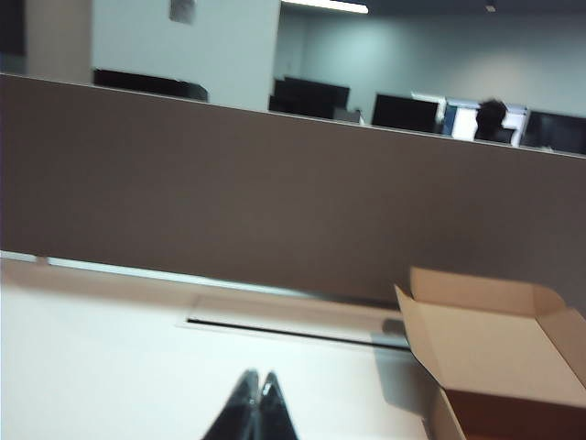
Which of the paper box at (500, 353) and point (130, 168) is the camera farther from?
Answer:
point (130, 168)
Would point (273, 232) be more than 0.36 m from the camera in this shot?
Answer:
yes
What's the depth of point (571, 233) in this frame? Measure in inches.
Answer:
approximately 29.8 in
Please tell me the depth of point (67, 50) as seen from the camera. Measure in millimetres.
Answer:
approximately 1928 mm
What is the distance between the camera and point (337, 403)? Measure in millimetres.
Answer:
approximately 545 mm
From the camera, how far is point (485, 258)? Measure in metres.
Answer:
approximately 0.779 m
